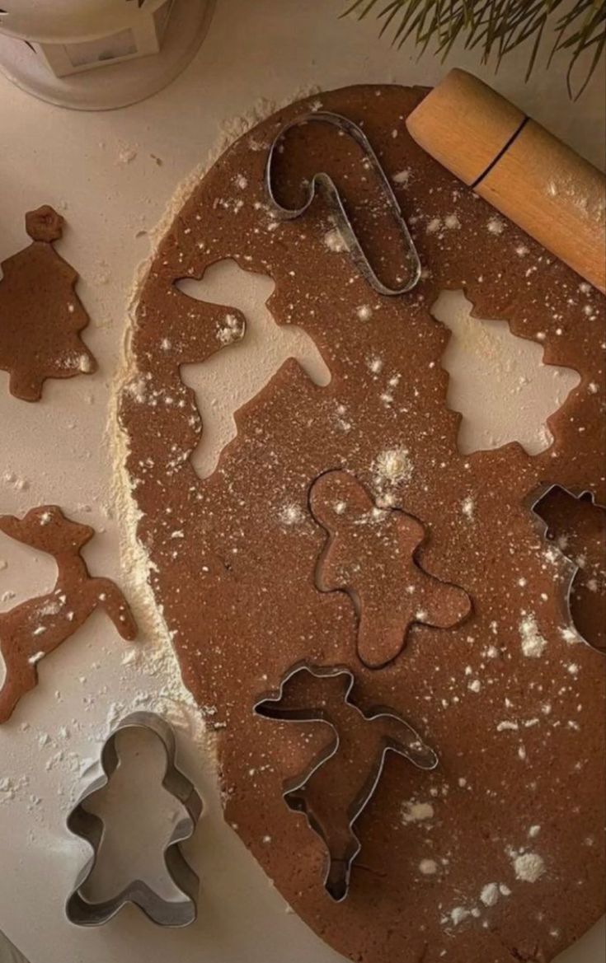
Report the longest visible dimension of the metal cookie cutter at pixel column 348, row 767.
80 mm
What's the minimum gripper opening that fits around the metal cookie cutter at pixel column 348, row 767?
53 mm
